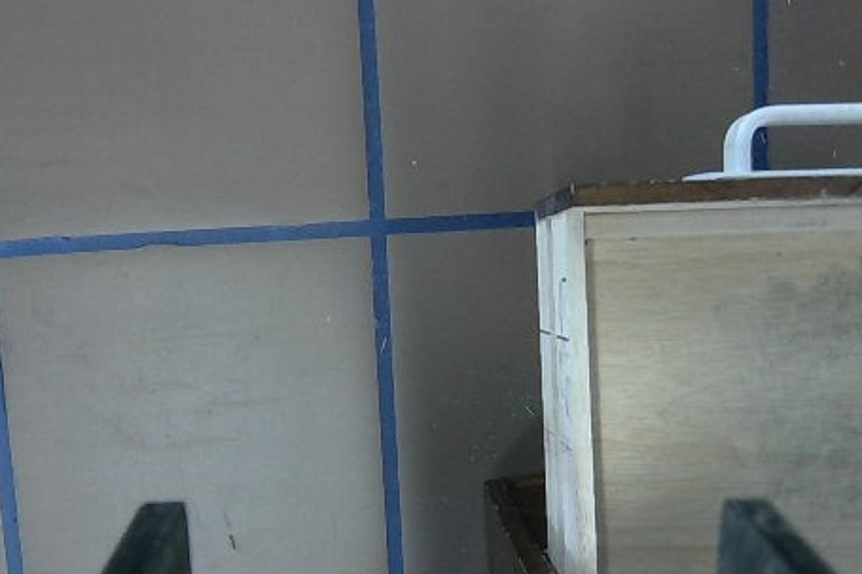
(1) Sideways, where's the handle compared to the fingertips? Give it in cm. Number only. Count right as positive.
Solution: +18.8
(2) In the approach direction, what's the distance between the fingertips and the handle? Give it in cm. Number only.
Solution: 25.9
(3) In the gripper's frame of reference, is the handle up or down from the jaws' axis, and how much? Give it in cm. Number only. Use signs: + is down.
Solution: -6.9
